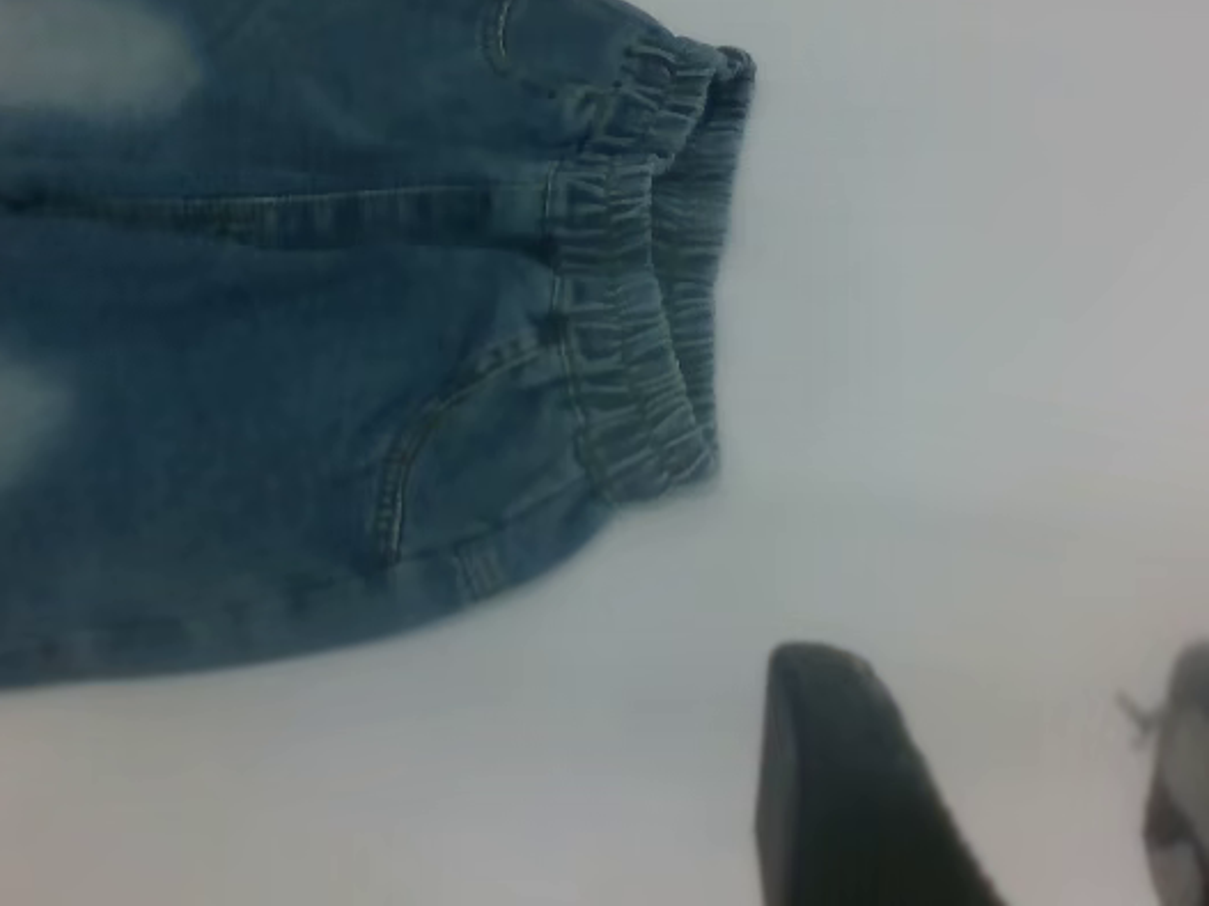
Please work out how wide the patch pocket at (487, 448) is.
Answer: 71mm
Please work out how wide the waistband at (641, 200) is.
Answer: 62mm
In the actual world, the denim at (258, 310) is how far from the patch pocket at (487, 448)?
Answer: 116mm
